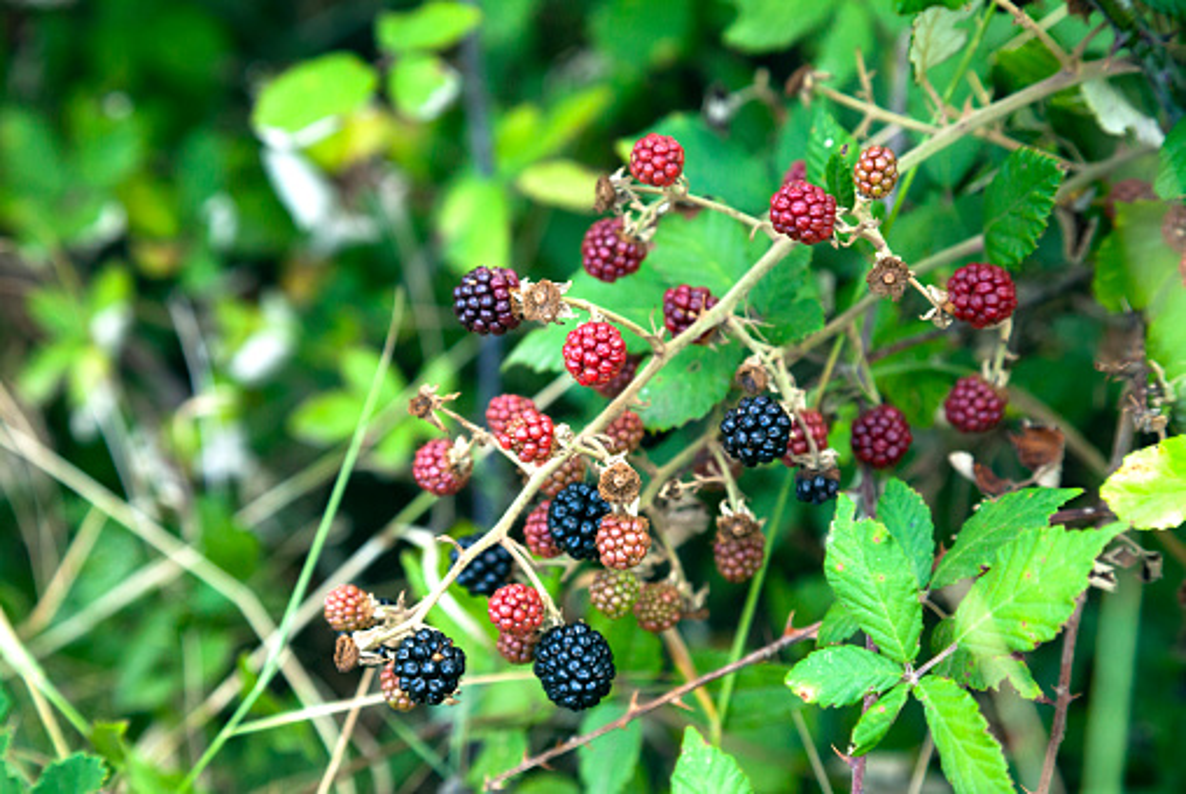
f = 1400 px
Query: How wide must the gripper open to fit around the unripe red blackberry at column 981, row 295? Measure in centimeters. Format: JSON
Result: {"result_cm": 1.4}
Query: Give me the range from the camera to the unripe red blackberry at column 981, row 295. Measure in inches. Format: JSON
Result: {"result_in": 11.3}
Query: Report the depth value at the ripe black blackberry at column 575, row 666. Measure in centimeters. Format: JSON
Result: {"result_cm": 27.5}
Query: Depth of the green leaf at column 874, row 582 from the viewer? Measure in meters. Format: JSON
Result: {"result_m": 0.273}
